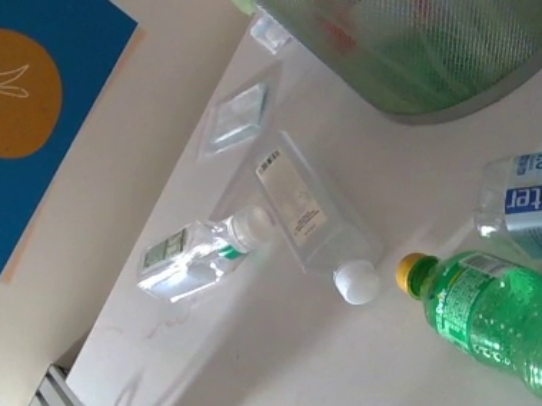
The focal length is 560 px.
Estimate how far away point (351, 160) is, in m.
0.534
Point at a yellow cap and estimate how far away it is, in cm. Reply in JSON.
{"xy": [406, 263], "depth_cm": 39.1}
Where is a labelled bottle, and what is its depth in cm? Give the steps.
Position in the image: (331, 240)
Edges: (289, 245), (345, 200)
Size in the image = sqrt((345 - 289)^2 + (245 - 200)^2) = 72 px
Physical size ≈ 6.0 cm
Distance from the camera = focal length * physical size / size in the image = 560 * 6.0 / 72 = 46.7 cm
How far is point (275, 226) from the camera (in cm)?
57.4
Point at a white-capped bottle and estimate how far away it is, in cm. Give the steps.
Position in the image: (185, 263)
Edges: (189, 224), (220, 280)
Size in the image = sqrt((220 - 189)^2 + (280 - 224)^2) = 64 px
Physical size ≈ 6.8 cm
Distance from the camera = focal length * physical size / size in the image = 560 * 6.8 / 64 = 59.5 cm
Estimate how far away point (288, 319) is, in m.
0.502
